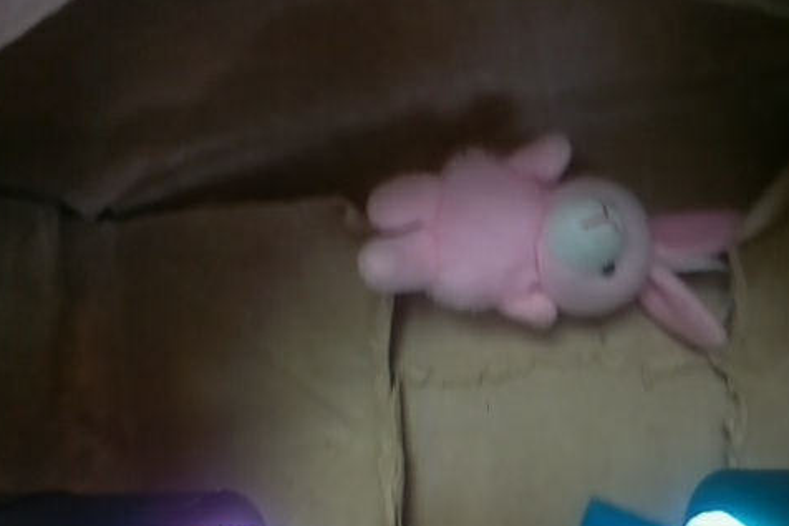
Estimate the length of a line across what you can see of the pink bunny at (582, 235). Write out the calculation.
Actual size ≈ 10.1 cm
Opposite edges: (368, 206), (720, 255)
Size in pixels = sqrt((720 - 368)^2 + (255 - 206)^2) = 355 px
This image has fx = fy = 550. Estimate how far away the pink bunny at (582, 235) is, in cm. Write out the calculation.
Distance from the camera = focal length * actual size / size in pixels = 550 * 10.1 / 355 = 15.6 cm
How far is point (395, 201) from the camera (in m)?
0.145
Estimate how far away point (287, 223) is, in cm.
17.3
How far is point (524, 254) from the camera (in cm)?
14.4
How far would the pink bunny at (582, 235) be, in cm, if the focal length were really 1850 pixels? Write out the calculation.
Distance from the camera = focal length * actual size / size in pixels = 1850 * 10.1 / 355 = 52.6 cm
